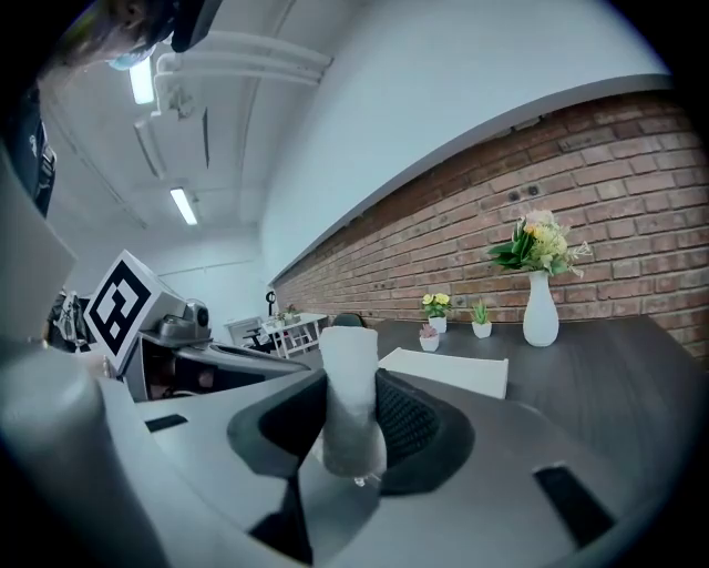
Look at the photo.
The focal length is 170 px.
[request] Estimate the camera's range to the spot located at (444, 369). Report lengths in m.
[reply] 0.27 m
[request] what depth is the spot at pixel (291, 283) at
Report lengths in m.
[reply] 2.43 m
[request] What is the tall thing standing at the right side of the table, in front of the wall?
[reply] A white vase of flowers
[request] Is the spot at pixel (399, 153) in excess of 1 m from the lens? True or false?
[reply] false
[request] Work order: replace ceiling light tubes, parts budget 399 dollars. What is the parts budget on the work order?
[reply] The parts budget is 399 dollars.
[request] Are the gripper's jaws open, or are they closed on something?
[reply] Closed on a whitish object
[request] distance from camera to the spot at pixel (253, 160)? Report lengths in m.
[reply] 1.84 m
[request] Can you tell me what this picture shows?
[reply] A fisheye view from a gripper holding a whitish object, with a dark table of potted plants and a flower vase beside a brick wall, and a black-and-white marker on the left.
